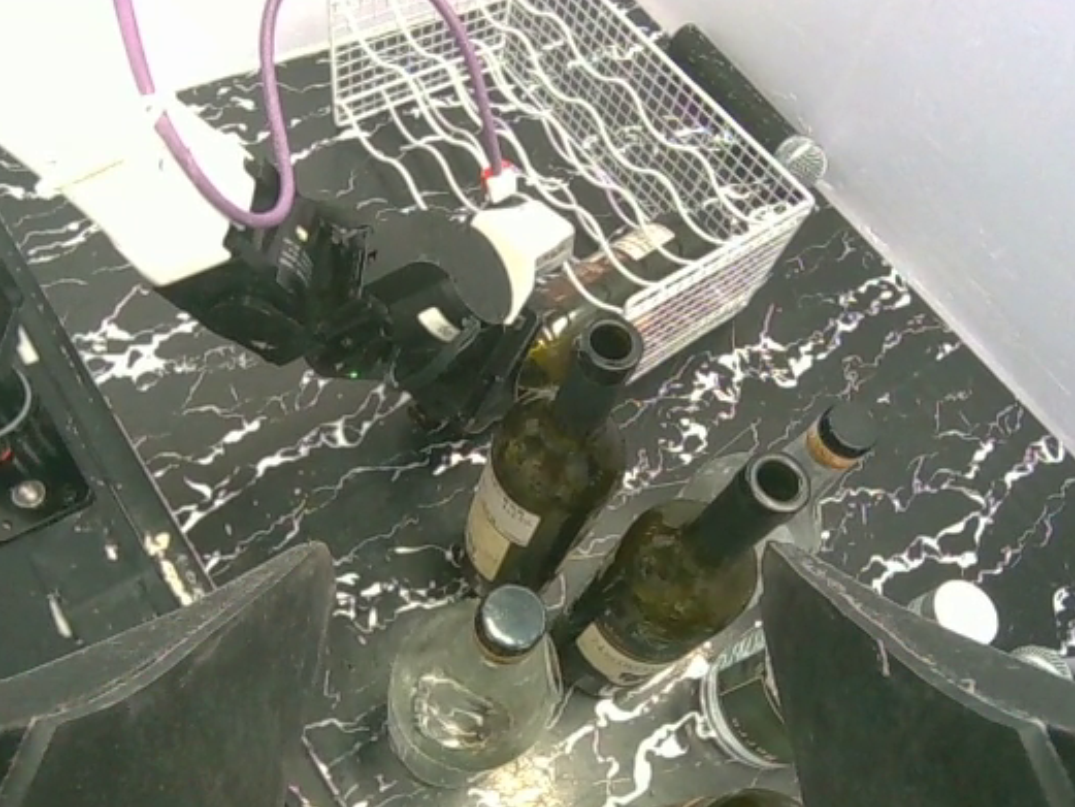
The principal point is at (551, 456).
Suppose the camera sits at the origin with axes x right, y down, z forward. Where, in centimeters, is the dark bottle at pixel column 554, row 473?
(0.1, 0.9, 41.2)
